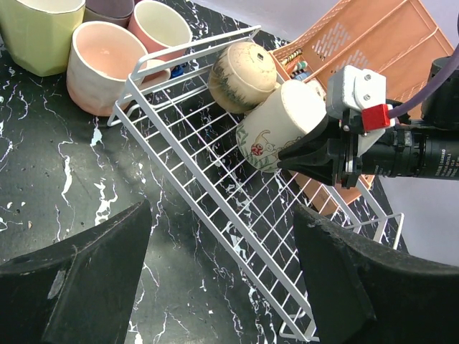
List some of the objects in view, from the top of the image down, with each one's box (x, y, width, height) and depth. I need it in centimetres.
pink ceramic mug: [128, 0, 64, 61], 39.3 cm
orange plastic basket: [270, 0, 183, 102], 60.5 cm
yellow-green cup: [0, 0, 85, 77], 29.4 cm
beige ceramic mug: [67, 22, 104, 95], 35.7 cm
white metal wire rack: [108, 27, 295, 314], 45.1 cm
beige ceramic mug: [208, 42, 72, 72], 40.1 cm
beige ceramic mug: [236, 80, 90, 93], 37.7 cm

